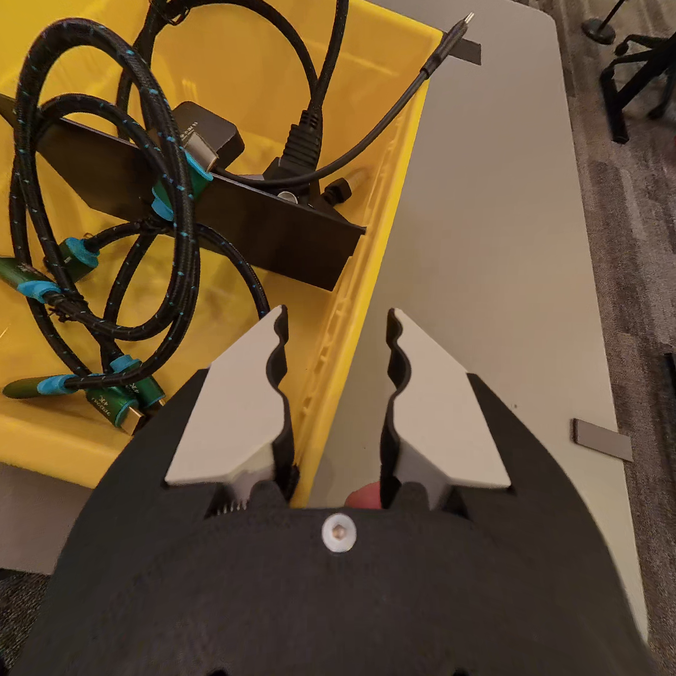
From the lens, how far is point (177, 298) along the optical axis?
11.6 centimetres

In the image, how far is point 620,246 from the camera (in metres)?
1.298

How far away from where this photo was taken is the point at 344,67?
19.4cm

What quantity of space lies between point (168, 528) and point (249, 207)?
0.146 metres

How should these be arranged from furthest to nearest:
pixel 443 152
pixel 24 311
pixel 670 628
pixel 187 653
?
pixel 670 628 > pixel 443 152 > pixel 24 311 > pixel 187 653

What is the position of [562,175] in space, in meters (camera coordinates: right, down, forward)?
(0.245, -0.177, 0.309)

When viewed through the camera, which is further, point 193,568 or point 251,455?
point 251,455

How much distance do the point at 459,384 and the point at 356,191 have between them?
0.201m

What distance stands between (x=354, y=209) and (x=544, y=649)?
242 millimetres

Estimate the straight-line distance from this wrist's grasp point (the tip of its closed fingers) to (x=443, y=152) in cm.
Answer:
25.0

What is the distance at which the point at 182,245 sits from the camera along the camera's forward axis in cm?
11.1

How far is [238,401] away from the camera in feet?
0.263

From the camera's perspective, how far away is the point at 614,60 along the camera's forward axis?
1.731 meters

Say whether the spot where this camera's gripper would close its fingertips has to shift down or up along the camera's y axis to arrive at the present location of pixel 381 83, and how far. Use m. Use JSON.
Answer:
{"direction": "up", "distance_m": 0.161}

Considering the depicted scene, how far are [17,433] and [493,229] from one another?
349mm

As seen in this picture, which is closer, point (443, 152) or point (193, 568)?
point (193, 568)

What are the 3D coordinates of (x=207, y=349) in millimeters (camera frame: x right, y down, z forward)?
(-88, 7, 191)

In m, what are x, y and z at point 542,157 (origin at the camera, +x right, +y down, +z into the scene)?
(0.226, -0.199, 0.314)

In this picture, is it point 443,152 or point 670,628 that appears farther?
point 670,628

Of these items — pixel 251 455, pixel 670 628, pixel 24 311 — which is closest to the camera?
pixel 251 455

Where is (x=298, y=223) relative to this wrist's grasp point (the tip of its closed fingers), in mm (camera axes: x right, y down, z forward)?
(-22, -48, 2)

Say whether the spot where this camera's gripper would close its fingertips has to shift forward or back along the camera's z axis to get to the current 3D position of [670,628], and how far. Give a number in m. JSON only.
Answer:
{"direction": "forward", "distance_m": 0.663}

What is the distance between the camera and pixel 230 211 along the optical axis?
6.24 inches

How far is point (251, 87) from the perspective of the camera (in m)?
0.219

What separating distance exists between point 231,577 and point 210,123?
0.230 meters

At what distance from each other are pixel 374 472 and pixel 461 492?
0.133 meters

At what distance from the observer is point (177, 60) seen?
208mm
